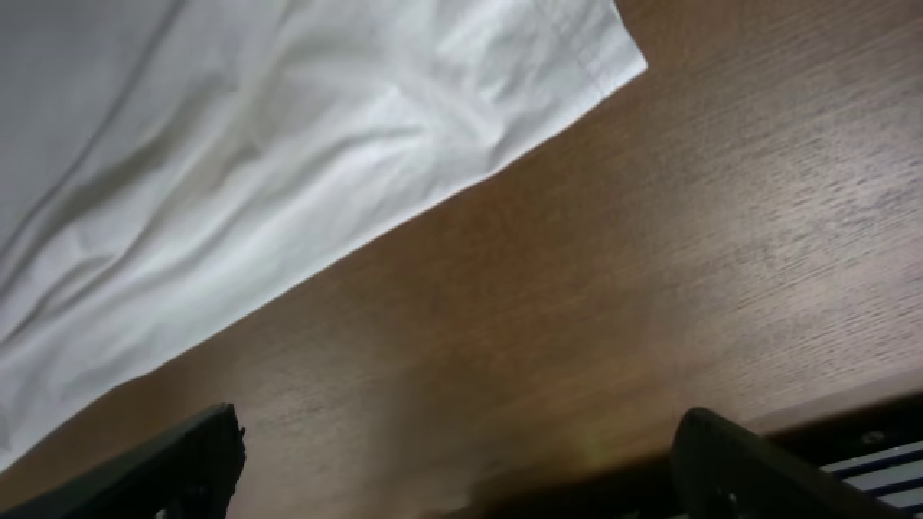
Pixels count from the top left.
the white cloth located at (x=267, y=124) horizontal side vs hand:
Left
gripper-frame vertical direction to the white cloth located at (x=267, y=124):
Up
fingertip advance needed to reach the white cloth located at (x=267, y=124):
157 mm
